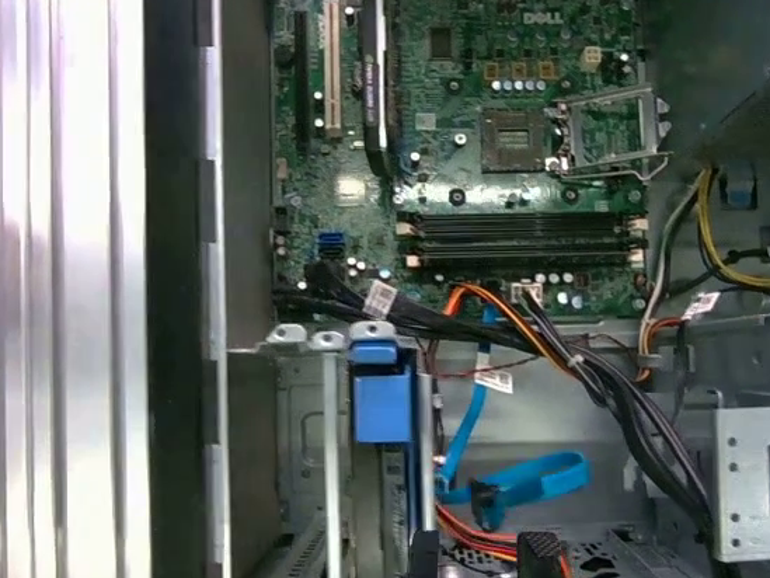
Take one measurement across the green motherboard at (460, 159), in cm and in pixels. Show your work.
Physical span ≈ 23.9 cm
Opposite edges: (274, 159), (645, 159)
Span in the image = 645 - 274 = 371 px
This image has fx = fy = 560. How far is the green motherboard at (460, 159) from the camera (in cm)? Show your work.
Distance = focal length × physical span / span in the image = 560 × 23.9 / 371 = 36.1 cm
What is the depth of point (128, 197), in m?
0.383
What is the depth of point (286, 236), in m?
0.362
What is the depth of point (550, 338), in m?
0.312
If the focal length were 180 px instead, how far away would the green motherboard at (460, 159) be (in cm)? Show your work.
Distance = focal length × physical span / span in the image = 180 × 23.9 / 371 = 11.6 cm
